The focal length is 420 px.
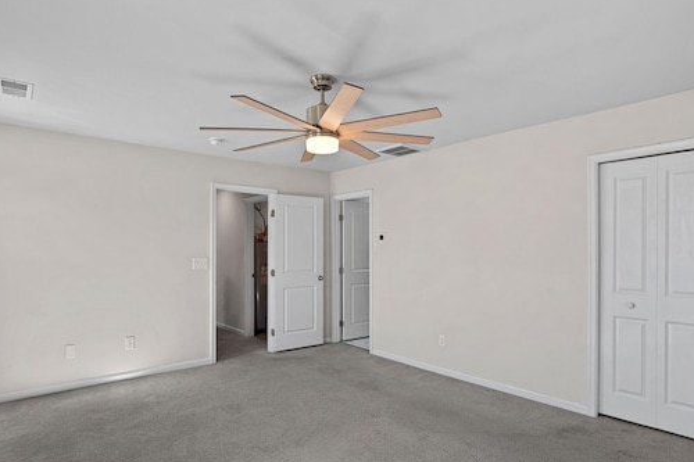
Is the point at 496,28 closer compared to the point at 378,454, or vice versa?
the point at 496,28

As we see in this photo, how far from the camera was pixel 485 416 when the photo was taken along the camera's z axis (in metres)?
3.34

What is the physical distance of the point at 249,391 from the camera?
12.5 ft

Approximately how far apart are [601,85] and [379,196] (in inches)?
107

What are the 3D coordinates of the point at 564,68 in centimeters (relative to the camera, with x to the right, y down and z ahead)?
(130, -97, 266)

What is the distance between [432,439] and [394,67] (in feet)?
8.10

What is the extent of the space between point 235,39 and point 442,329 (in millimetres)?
3465

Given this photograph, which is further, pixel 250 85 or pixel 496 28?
pixel 250 85

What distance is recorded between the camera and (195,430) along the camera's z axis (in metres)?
2.97

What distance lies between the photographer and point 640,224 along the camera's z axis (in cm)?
330

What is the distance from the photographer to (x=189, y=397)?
11.9 ft

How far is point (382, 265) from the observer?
521 centimetres

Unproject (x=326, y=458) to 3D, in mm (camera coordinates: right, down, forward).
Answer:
(-131, 1455, 2611)

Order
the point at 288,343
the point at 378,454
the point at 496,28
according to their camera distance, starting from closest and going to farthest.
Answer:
the point at 496,28 → the point at 378,454 → the point at 288,343

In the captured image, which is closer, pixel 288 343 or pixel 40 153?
pixel 40 153

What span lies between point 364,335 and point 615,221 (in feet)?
12.2

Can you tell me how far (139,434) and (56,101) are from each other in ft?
8.24

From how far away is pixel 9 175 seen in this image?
3578 millimetres

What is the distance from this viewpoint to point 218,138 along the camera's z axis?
4105 mm

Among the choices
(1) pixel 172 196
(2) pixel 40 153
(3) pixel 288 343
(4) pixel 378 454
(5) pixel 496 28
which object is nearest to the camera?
(5) pixel 496 28

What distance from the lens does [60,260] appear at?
12.4 ft

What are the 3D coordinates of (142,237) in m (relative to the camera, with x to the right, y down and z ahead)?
(-2.13, 0.08, 4.28)

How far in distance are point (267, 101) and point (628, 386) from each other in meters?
3.50
